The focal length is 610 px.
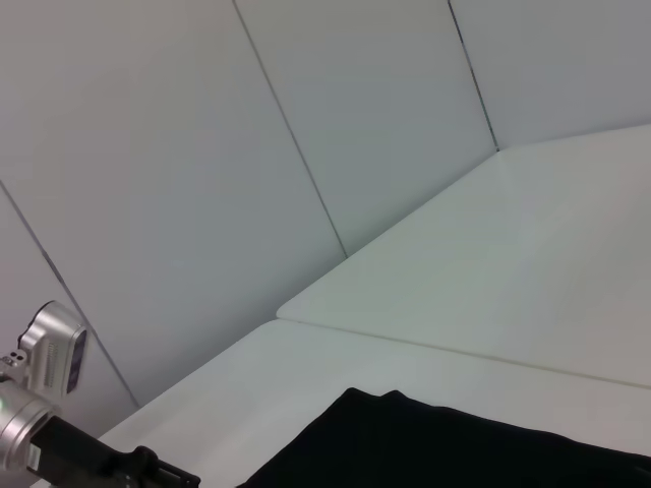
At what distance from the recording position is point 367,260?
925 mm

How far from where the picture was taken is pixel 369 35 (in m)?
0.992

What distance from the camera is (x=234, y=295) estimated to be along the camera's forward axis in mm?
912

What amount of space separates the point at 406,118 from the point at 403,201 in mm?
141

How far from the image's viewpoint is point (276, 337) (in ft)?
2.650

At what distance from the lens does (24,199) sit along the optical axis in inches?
29.79

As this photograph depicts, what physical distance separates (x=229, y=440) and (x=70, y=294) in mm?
323

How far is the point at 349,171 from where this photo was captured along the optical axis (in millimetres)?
999

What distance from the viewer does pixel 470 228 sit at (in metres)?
0.866

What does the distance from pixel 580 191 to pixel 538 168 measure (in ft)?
0.552

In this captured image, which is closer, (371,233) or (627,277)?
(627,277)

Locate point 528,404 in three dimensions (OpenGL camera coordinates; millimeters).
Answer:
(150, -120, -474)

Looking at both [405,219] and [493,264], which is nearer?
[493,264]

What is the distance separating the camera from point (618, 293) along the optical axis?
562 mm

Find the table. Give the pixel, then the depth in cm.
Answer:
(488, 275), 70.9 cm

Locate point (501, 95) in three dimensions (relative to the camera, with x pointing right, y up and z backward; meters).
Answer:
(0.303, 0.270, -1.103)

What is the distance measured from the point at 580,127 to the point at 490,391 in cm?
67.9

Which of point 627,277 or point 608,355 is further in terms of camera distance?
point 627,277
